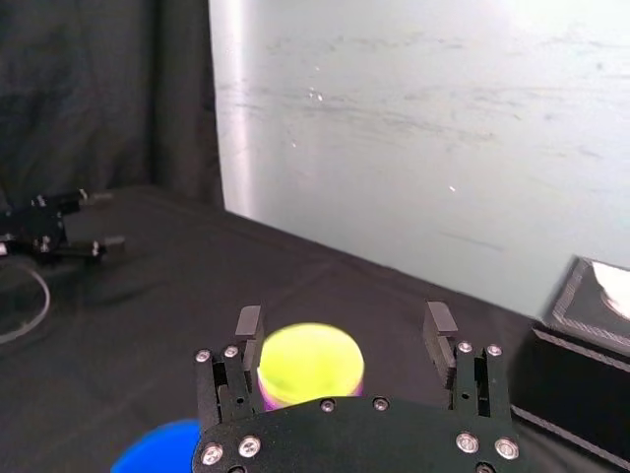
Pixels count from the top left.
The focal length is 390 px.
Along the camera's viewing axis, the spot at pixel [346, 222] is 0.900 meters out.
The spot at pixel [160, 316] lies at roughly 0.426 meters from the camera.
Of the spot at pixel [278, 262] and the spot at pixel [146, 393], the camera is closer to the spot at pixel [146, 393].
Judging by eye, the spot at pixel [559, 192] is 0.589 meters from the camera.
The z-distance from the camera to the spot at pixel [562, 238] is 0.607 meters.
